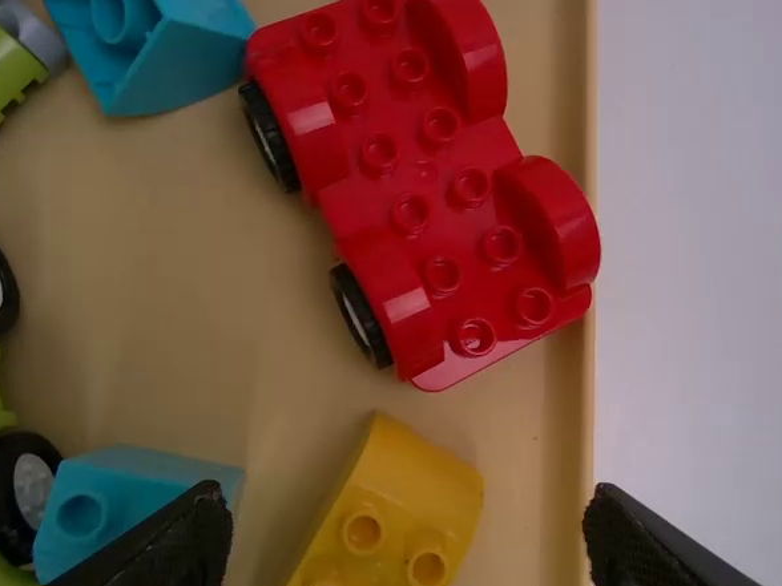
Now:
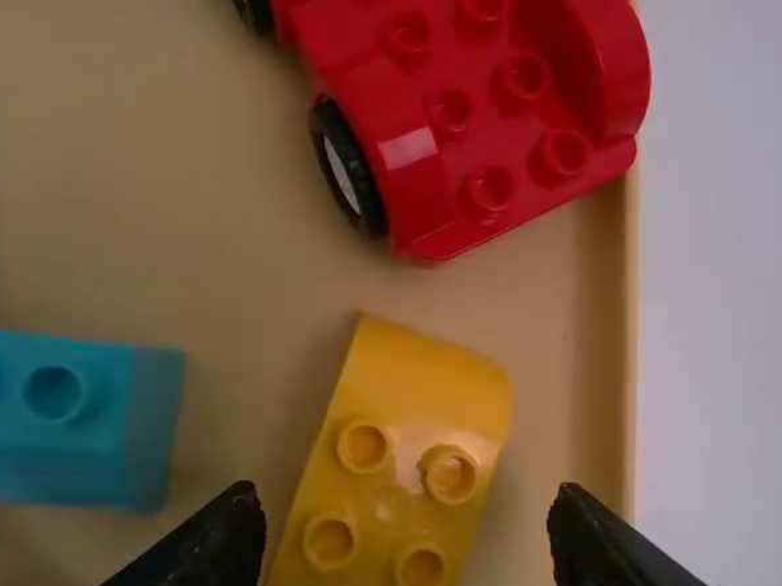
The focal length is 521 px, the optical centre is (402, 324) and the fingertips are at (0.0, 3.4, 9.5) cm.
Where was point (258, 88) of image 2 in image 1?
[283, 232]
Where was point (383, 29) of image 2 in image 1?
[390, 209]
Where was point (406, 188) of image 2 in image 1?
[405, 335]
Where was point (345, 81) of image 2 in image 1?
[357, 250]
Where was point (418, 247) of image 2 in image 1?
[416, 382]
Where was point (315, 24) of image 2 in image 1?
[336, 201]
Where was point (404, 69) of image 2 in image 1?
[406, 241]
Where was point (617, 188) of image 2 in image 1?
[578, 325]
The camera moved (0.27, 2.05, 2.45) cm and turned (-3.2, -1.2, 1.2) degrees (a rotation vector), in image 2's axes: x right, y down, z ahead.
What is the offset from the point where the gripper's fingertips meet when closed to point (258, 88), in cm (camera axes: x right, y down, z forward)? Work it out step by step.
Match in image 1: (283, 232)
Lens distortion: small
Corrected for the turn = (283, 232) rotated by (3.2, 1.2, -1.2) degrees = (291, 205)
Disparity in y = 205 - 88 = 117 px
Pixels from centre = 205 - 324 = -119 px
Depth = (focal length * move down - pixels from centre * move ahead) / disparity = (521 * 2.05 - (-119) * 2.45) / 117 = (1068.05 - (-291.55)) / 117 = 1359.6 / 117 = 11.6 cm
Right of the camera = (x - centre x) * depth / focal length = (258 - 402) * 11.6 / 521 = -3.2 cm
Down from the camera = (y - centre y) * depth / focal length = (88 - 324) * 11.6 / 521 = -5.3 cm
From the fingertips = (right, down, depth) - fingertips = (-3.2, -5.3, 11.6) - (0.0, 3.4, 9.5) = (-3.2, -8.7, 2.1) cm
Is that point where the fingertips would close? no
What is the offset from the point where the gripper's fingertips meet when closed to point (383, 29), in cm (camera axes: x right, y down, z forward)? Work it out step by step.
Match in image 1: (390, 209)
Lens distortion: small
Corrected for the turn = (390, 209) rotated by (3.2, 1.2, -1.2) degrees = (398, 178)
Disparity in y = 178 - 29 = 149 px
Pixels from centre = 178 - 324 = -146 px
Depth = (focal length * move down - pixels from centre * move ahead) / disparity = (521 * 2.05 - (-146) * 2.45) / 149 = (1068.05 - (-357.7)) / 149 = 1425.75 / 149 = 9.6 cm
Right of the camera = (x - centre x) * depth / focal length = (383 - 402) * 9.6 / 521 = -0.4 cm
Down from the camera = (y - centre y) * depth / focal length = (29 - 324) * 9.6 / 521 = -5.4 cm
From the fingertips = (right, down, depth) - fingertips = (-0.4, -5.4, 9.6) - (0.0, 3.4, 9.5) = (-0.4, -8.8, 0.1) cm
Is that point where the fingertips would close? no
